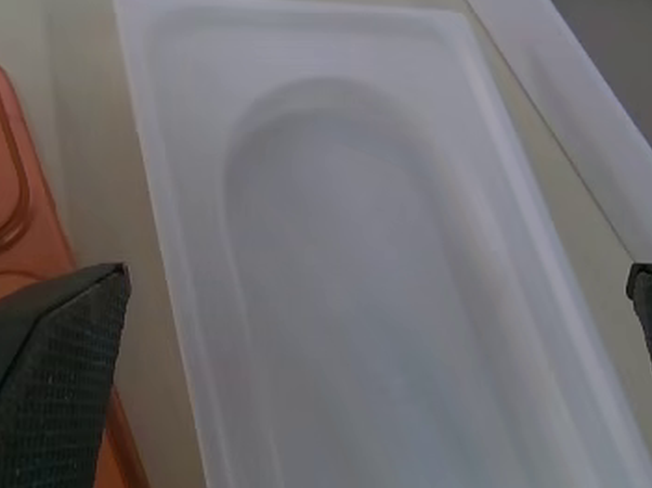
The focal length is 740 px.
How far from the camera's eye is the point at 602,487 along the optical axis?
163 mm

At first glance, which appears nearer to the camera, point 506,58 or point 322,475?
point 322,475

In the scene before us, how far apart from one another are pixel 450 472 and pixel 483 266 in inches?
1.97

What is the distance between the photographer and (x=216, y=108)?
0.167 metres

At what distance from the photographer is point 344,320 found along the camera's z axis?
157 millimetres

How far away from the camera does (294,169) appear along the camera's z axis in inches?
6.64

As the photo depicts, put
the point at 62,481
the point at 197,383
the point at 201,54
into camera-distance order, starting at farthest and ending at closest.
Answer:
the point at 201,54, the point at 197,383, the point at 62,481

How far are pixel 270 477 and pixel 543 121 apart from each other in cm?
13.0

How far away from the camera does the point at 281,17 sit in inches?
7.26

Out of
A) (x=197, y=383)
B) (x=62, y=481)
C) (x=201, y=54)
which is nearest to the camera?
(x=62, y=481)

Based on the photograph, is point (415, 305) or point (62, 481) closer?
point (62, 481)

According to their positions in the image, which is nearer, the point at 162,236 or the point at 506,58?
the point at 162,236

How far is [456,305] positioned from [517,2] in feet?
0.316

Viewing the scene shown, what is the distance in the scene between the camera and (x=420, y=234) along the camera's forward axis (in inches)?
6.86

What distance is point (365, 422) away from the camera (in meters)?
0.149

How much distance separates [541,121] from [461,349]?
80 millimetres

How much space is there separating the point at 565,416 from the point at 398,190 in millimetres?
65

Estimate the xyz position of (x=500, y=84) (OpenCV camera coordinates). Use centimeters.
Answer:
(5.0, -4.6, 20.9)

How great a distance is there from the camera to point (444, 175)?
0.185m

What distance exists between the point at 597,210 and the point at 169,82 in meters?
0.119

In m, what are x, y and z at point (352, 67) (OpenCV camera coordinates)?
(0.007, -0.046, 0.189)

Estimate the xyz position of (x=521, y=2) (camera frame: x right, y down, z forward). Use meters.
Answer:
(0.056, -0.069, 0.208)

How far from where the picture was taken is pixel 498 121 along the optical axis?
0.642 ft
